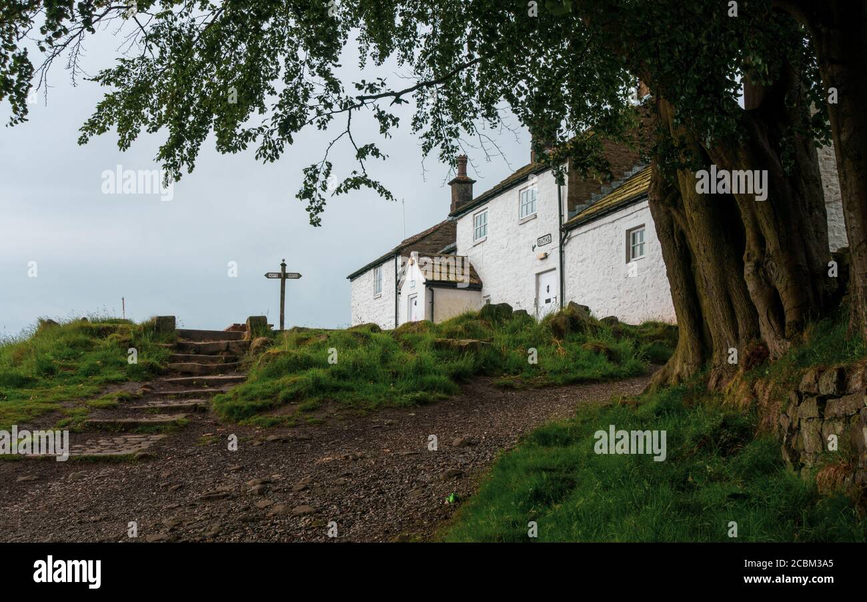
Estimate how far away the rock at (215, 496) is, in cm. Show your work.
Endpoints: (200, 498), (229, 494)
Actual size ≈ 36.0 cm
Size in the image = √((229 − 200)² + (498 − 494)²) = 29 px
Focal length ≈ 670 px
Depth = focal length × actual size / size in the image = 670 × 36.0 / 29 = 831.7 cm
